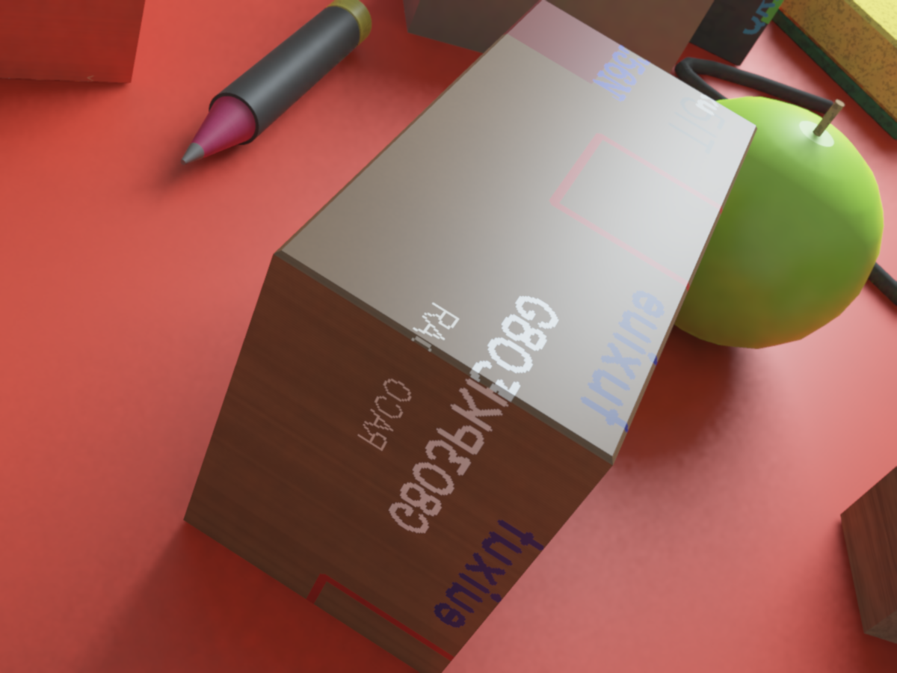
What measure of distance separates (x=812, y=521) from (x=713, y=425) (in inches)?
1.41

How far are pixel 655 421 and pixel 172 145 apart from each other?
0.151 metres

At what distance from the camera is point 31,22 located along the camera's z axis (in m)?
0.262

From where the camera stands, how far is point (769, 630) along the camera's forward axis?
0.242 m

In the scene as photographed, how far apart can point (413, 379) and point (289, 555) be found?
0.195 feet

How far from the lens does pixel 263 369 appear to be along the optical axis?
0.555 feet

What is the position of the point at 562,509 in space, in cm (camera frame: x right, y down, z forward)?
(1.8, 2.7, 15.9)

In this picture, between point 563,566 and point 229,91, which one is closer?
point 563,566

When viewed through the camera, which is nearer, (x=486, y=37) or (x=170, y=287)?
(x=170, y=287)

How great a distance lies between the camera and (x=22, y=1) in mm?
257

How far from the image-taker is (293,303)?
158 millimetres

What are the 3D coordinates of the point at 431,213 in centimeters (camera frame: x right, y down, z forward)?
(-0.3, -2.1, 17.2)

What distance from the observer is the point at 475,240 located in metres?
0.172

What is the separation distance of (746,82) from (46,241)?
302mm

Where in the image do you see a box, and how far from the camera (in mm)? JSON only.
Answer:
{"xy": [467, 336], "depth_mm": 156}

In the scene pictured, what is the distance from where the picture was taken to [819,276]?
264 mm

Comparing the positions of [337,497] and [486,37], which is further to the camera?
[486,37]

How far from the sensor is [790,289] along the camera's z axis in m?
0.265
